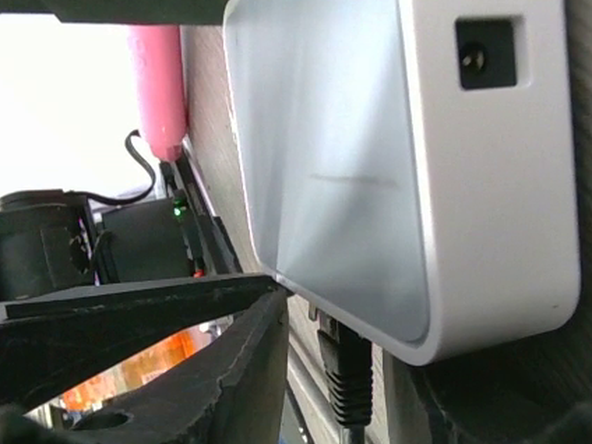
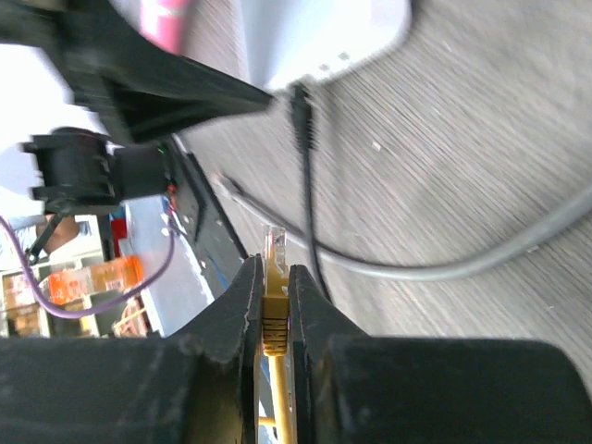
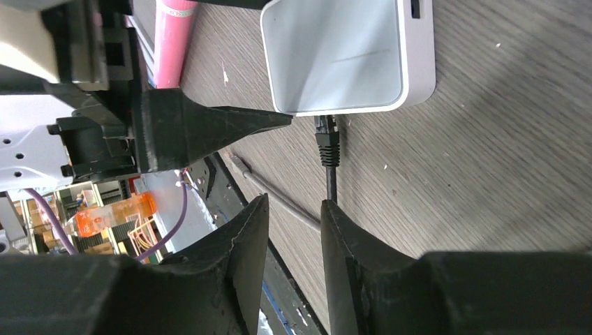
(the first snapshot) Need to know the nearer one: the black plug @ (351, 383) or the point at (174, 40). The black plug @ (351, 383)
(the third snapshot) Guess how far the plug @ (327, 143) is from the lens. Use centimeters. 18.4 cm
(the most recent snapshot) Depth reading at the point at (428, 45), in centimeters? 12.9 cm
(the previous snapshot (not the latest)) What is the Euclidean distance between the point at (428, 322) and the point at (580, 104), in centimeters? 10.7 cm
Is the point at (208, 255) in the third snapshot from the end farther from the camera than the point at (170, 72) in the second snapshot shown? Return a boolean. True
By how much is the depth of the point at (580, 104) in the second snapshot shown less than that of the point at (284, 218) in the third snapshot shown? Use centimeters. 16.2 cm
